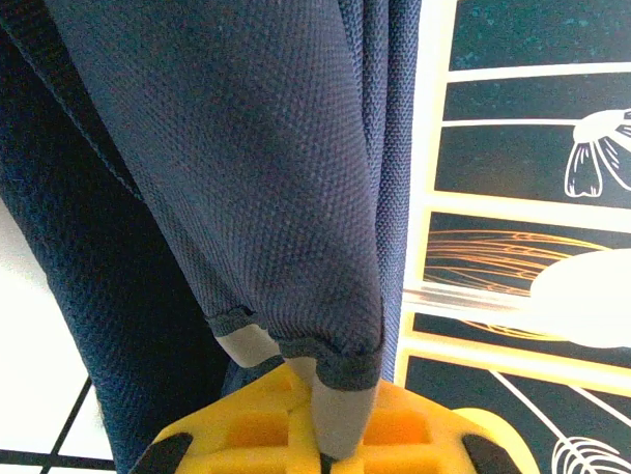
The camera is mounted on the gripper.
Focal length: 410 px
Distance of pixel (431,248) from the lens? ~61.1 cm.
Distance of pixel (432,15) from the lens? ~31.7 cm.
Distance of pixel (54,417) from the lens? ~13.6 cm.
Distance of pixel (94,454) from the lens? ~15.5 cm.
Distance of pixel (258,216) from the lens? ~6.5 cm.
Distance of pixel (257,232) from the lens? ~6.6 cm.
